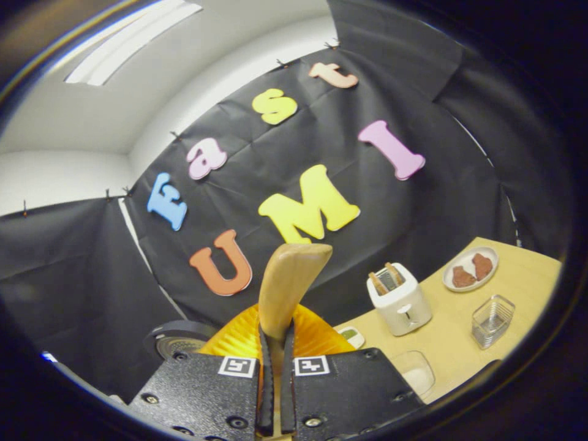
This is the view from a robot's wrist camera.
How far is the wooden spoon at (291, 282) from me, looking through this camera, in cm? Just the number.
9.3
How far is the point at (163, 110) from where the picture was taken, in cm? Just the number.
129.7
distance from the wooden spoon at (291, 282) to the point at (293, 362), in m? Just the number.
0.046
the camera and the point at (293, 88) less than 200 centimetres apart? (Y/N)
Y.
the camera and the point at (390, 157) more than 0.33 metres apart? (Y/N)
Y.
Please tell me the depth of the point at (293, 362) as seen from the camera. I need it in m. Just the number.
0.063
